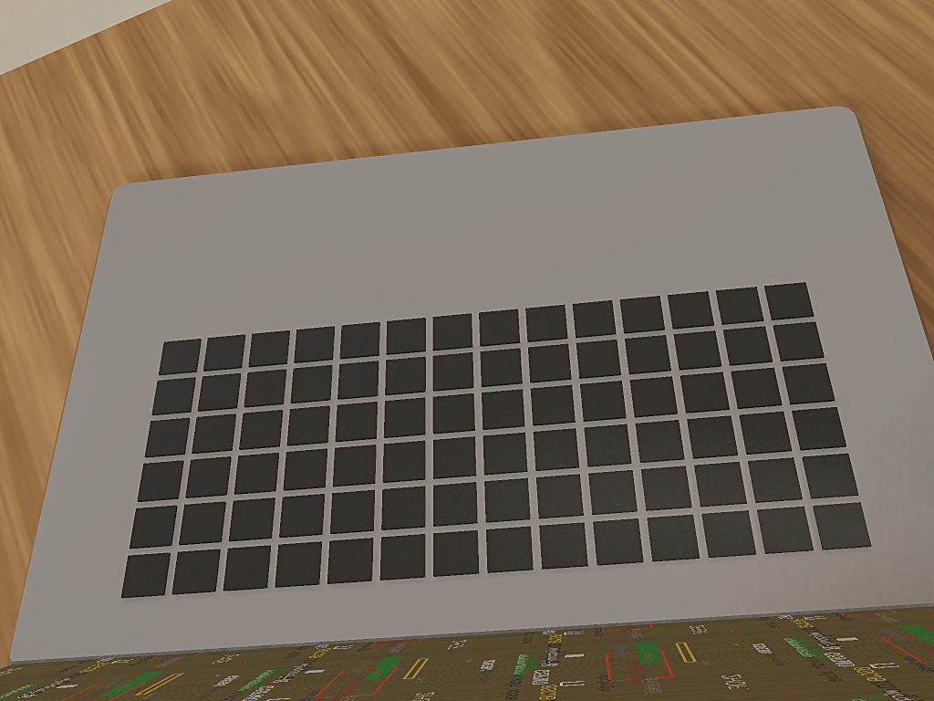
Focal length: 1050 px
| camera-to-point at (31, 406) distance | 44.7 cm. |
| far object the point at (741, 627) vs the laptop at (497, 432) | The laptop at (497, 432). |
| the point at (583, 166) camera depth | 46.3 cm. |
